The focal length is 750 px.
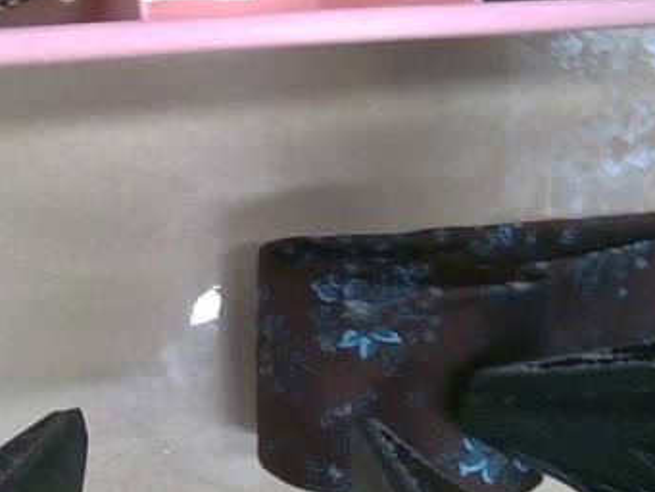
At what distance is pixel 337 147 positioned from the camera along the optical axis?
0.217 m

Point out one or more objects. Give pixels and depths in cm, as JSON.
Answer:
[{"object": "pink tray", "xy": [206, 31], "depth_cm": 11.6}]

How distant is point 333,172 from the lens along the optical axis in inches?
8.60

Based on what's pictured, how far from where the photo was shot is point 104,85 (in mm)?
191

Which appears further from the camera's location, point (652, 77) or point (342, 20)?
point (652, 77)

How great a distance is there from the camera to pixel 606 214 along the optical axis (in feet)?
0.841

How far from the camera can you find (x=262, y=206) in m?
0.212

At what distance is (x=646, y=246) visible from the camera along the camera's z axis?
0.253 metres

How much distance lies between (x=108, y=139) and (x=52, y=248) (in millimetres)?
32

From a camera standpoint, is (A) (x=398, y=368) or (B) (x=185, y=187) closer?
(A) (x=398, y=368)

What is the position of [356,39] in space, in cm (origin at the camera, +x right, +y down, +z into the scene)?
(0.4, -3.4, 12.6)

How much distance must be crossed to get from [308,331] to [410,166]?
0.070m

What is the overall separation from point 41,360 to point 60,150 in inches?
2.24

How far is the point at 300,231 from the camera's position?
21.8cm

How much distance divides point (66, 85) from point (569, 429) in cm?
14.3

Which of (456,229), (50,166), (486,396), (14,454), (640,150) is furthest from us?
(640,150)

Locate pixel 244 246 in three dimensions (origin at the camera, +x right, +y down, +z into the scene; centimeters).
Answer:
(-2.4, 0.0, 21.2)

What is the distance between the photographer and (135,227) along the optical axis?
20.0 cm
